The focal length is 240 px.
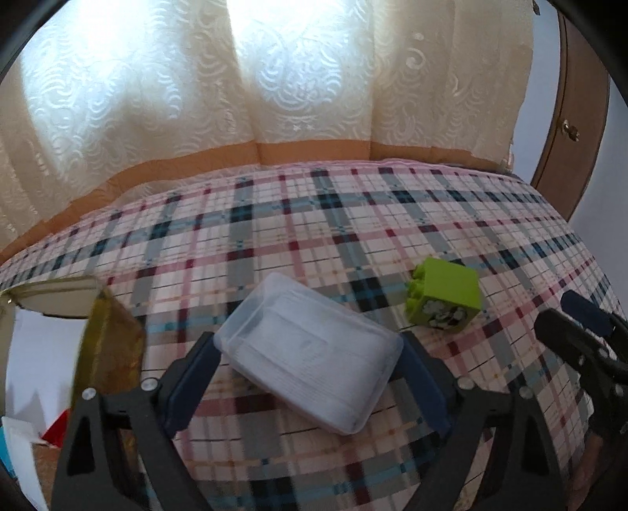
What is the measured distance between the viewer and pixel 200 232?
0.196 metres

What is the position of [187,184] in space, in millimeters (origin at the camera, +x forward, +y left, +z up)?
(253, 145, 103)

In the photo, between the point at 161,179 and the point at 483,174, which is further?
the point at 483,174

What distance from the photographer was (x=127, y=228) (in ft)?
0.674

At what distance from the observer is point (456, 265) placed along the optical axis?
130 mm

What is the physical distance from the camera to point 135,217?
0.714 ft

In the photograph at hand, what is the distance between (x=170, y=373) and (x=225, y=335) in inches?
1.33

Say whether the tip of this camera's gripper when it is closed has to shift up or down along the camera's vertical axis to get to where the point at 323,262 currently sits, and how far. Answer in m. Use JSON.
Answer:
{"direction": "up", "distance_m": 0.039}

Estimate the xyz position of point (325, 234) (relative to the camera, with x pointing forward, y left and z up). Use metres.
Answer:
(0.193, -0.015, 0.028)

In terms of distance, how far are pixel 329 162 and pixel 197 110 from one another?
0.556ft

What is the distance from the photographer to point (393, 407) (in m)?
0.106

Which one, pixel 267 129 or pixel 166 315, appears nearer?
pixel 166 315

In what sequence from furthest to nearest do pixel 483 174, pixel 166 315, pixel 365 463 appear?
1. pixel 483 174
2. pixel 166 315
3. pixel 365 463

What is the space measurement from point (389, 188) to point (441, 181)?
9.2 cm

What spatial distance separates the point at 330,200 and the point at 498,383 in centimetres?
21.2

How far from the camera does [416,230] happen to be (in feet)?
0.657

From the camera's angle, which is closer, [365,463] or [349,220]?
[365,463]

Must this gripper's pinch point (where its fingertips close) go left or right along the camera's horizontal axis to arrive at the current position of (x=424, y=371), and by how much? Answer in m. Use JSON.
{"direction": "right", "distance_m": 0.045}

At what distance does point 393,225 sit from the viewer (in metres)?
0.204

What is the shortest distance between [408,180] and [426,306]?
19.4 cm

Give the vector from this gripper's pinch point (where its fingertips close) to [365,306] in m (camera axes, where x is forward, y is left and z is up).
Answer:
(0.019, -0.038, 0.011)

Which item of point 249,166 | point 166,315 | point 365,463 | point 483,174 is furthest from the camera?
point 483,174

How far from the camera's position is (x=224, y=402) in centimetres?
10.8

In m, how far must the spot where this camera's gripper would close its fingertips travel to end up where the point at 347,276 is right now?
0.054

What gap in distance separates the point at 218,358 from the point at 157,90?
10.44 inches

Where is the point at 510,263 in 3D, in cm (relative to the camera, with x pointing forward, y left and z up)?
(17.5, -20.1, 0.5)

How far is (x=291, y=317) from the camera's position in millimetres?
111
